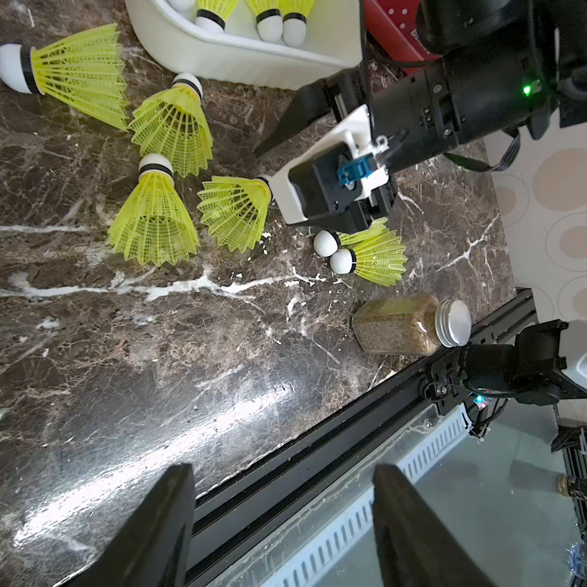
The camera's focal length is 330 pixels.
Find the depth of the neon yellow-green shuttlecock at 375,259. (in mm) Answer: 368 mm
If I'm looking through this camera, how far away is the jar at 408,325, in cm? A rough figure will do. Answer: 33 cm
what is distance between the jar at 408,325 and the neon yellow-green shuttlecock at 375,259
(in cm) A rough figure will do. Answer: 8 cm
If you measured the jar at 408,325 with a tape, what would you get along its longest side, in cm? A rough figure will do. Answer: 12 cm
